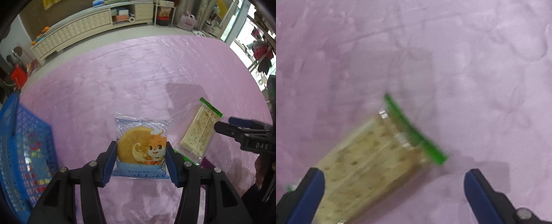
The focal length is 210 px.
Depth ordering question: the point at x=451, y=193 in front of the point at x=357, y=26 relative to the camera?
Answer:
Yes.
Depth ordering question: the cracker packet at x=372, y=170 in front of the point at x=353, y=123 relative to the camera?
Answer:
Yes.
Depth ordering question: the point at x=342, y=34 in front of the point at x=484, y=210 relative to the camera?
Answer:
No.
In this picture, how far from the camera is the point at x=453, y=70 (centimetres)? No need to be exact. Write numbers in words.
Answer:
Seventeen centimetres.
